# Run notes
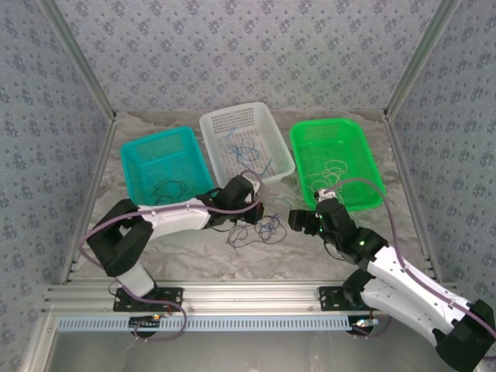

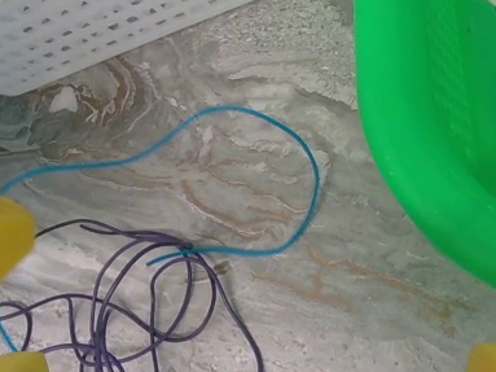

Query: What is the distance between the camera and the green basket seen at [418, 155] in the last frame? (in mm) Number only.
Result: 119
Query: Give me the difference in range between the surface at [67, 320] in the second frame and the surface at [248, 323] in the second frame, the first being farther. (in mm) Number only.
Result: 34
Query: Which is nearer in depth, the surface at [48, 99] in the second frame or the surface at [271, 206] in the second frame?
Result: surface at [271, 206] in the second frame
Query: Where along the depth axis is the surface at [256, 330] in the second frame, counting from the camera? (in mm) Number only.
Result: 219
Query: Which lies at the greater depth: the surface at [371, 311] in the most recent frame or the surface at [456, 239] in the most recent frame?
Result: surface at [371, 311] in the most recent frame
